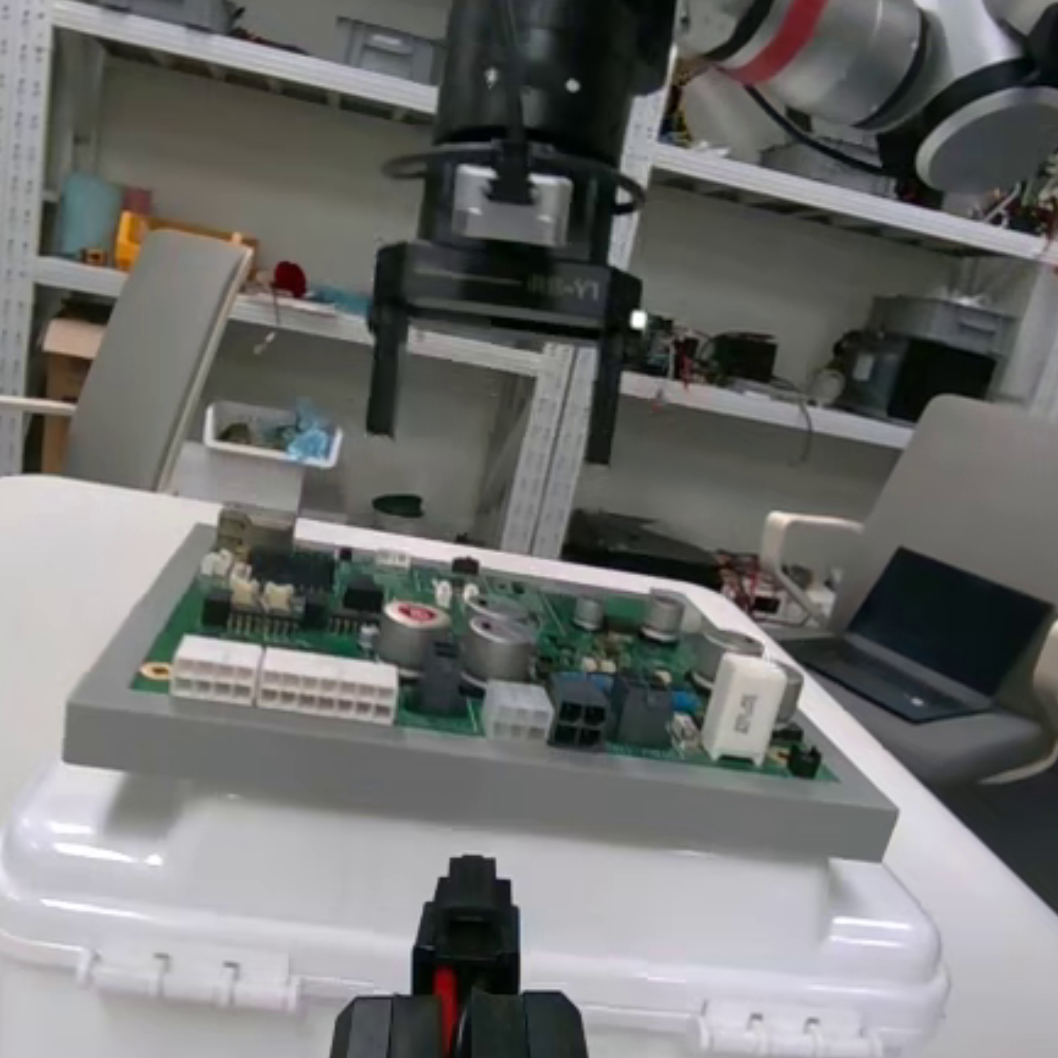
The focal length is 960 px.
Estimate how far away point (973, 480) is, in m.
1.785
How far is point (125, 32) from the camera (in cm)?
211.8
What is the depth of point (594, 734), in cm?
23.6
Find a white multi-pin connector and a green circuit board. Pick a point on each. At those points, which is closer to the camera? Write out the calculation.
White multi-pin connector: at (196, 668), depth ≈ 22.0 cm
Green circuit board: at (558, 646), depth ≈ 30.4 cm
Comparison: 22.0 < 30.4
Closer: white multi-pin connector
